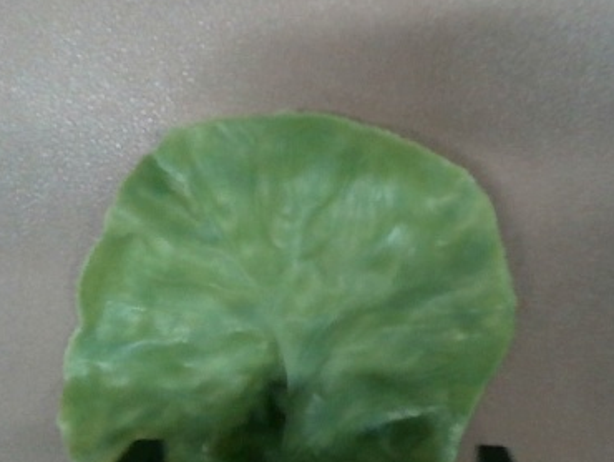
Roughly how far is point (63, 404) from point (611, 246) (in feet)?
0.470

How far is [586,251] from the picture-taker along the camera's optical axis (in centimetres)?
16.1

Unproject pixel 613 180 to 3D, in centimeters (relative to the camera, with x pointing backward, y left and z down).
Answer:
(-15.7, -7.8, -1.3)

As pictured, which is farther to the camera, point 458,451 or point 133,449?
point 458,451

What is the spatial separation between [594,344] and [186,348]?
10.6 cm

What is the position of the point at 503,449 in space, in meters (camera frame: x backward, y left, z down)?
(-0.144, -0.045, 0.050)

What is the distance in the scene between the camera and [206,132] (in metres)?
0.149

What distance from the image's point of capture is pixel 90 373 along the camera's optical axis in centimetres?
15.8

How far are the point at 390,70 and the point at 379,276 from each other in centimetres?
5.0

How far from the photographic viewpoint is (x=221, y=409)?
0.514 ft

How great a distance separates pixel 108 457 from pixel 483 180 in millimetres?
115

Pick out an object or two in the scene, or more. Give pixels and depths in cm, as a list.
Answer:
- lettuce (291,336): 15.3 cm

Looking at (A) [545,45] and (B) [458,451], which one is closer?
(A) [545,45]

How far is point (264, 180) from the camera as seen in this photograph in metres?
0.147

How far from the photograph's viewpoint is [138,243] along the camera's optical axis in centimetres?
15.2

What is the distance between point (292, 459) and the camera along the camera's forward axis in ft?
0.503

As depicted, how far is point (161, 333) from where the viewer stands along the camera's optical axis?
0.155m
